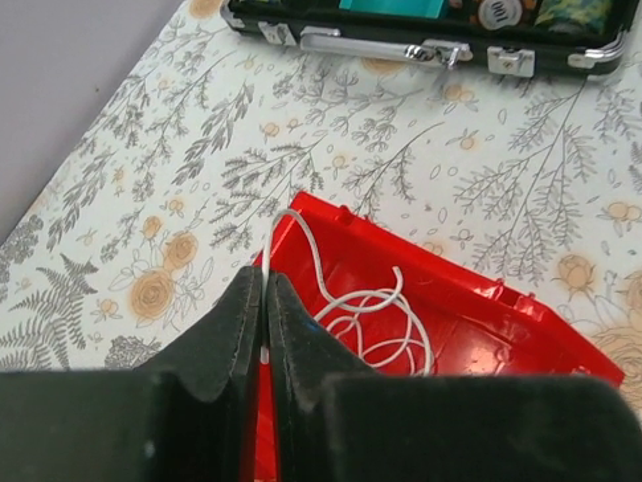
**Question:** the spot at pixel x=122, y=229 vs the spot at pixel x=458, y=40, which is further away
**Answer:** spot at pixel x=122, y=229

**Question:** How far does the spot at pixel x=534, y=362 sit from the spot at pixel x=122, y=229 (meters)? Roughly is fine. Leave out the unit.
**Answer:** 0.32

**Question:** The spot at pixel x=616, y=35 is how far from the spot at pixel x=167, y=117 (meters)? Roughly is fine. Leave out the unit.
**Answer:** 0.34

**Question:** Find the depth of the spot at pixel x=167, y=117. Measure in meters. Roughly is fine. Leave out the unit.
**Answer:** 0.45

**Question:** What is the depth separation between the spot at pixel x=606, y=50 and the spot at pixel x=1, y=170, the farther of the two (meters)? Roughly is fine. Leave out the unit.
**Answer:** 0.13

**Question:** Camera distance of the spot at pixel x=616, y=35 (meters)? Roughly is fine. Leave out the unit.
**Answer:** 0.32

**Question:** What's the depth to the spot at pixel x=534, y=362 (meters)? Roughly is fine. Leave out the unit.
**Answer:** 0.30

